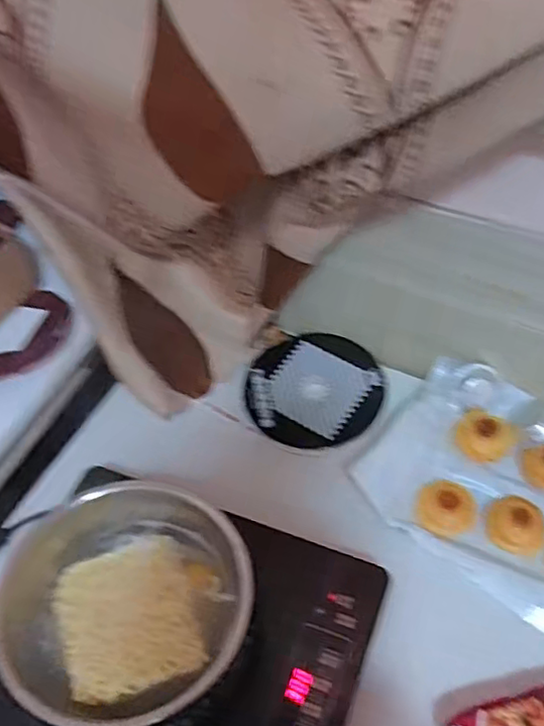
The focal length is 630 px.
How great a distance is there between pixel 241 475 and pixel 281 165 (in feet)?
1.055

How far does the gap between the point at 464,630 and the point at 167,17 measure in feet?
1.933

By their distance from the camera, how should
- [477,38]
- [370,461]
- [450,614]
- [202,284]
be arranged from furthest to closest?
1. [202,284]
2. [370,461]
3. [450,614]
4. [477,38]

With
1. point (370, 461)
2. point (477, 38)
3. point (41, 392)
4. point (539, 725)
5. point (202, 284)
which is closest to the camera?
point (477, 38)

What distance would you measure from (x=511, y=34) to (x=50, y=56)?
0.342m

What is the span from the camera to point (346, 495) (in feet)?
2.181

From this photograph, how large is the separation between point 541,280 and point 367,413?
9.60 inches

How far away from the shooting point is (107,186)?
28.58 inches

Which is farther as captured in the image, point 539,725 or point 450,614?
point 450,614

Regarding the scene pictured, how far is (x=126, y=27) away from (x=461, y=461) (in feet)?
1.745

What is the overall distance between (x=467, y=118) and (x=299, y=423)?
1.301 ft

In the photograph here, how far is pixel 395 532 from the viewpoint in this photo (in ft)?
2.088

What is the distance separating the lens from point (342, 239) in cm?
69.8

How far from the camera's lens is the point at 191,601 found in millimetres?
553

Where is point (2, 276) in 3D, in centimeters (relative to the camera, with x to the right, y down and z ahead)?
(-31.9, -9.9, 79.1)

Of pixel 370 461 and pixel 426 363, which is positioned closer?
pixel 370 461

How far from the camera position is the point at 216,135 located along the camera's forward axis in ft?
1.777

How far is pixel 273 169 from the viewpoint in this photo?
1.785ft

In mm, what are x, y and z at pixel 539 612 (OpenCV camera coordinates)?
(275, 256, 612)

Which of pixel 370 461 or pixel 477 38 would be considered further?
pixel 370 461

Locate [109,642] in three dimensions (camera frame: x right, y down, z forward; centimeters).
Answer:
(-14.1, 24.3, 52.9)

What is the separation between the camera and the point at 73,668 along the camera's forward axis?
1.686 ft

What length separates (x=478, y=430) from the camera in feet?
2.384
